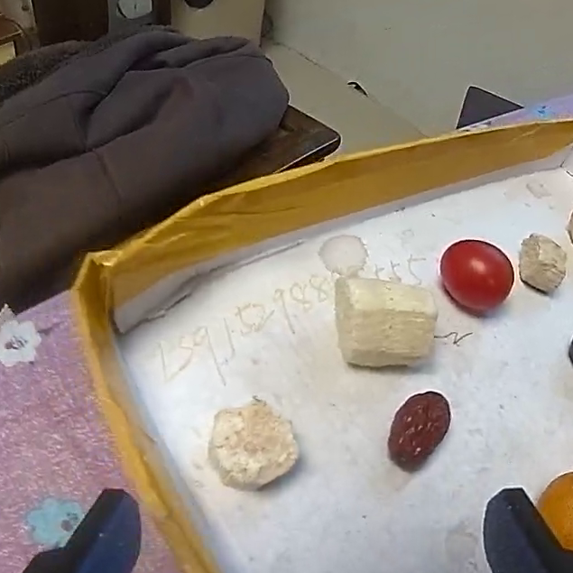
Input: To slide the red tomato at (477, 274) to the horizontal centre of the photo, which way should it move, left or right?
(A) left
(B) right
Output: (A)
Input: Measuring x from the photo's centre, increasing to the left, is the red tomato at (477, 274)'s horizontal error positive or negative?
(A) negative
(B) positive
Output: (A)
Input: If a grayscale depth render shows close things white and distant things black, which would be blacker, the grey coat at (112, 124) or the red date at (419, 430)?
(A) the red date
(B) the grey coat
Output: (B)
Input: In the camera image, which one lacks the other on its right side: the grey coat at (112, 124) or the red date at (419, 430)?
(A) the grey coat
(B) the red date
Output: (B)
